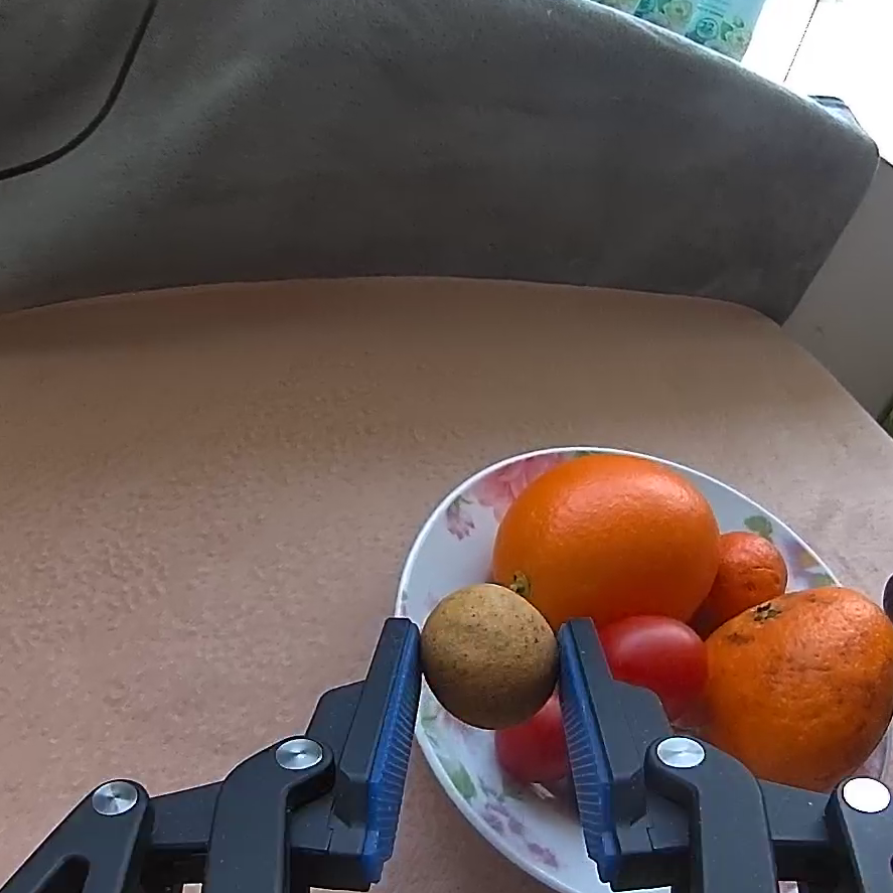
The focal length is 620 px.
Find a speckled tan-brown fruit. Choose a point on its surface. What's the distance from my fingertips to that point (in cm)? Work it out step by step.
Where the fingertips would meet: at (489, 640), depth: about 13.1 cm
Speckled tan-brown fruit: at (487, 645), depth: about 11.2 cm
Ahead = object depth - fingertip depth = 11.2 - 13.1 = -1.9 cm
Right of the fingertips: about 0.0 cm
Down from the fingertips: about -0.4 cm
Straight-line distance = sqrt(ahead^2 + right^2 + down^2) = sqrt((-1.9)^2 + 0.0^2 + (-0.4)^2) = 1.9 cm
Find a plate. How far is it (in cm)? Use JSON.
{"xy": [532, 828], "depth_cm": 13.9}
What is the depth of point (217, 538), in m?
0.204
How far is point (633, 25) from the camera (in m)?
0.263
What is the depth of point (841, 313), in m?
0.525
